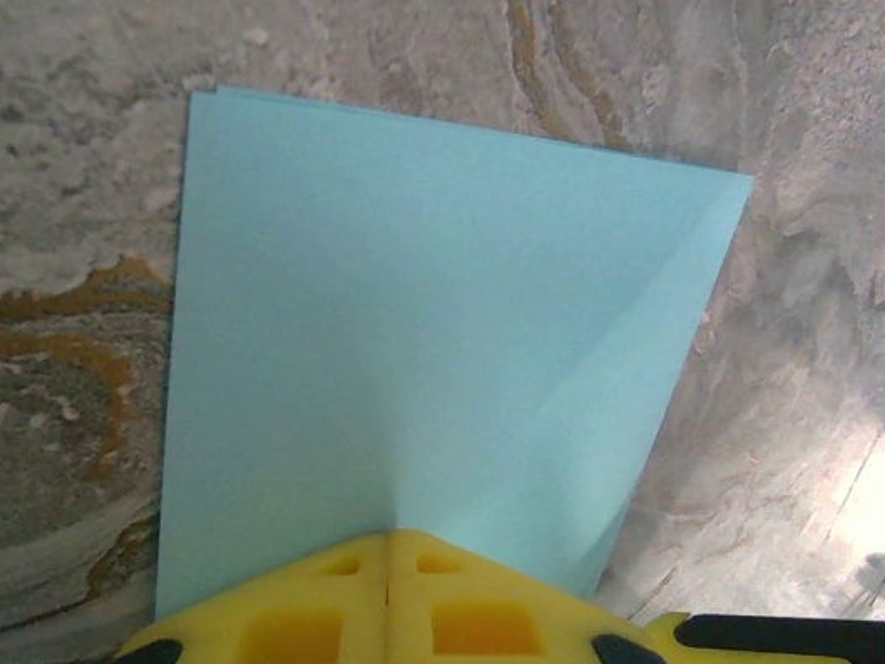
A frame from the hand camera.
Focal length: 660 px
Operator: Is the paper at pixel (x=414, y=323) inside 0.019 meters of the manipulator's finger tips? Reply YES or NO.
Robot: NO
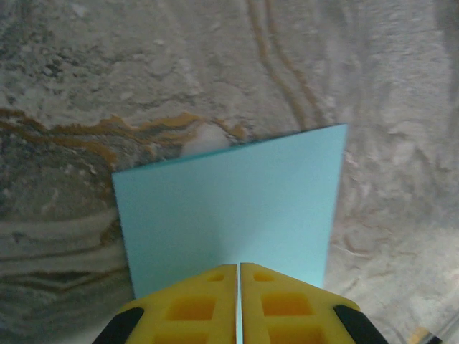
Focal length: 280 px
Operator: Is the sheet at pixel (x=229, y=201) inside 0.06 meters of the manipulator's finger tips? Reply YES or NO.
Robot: YES
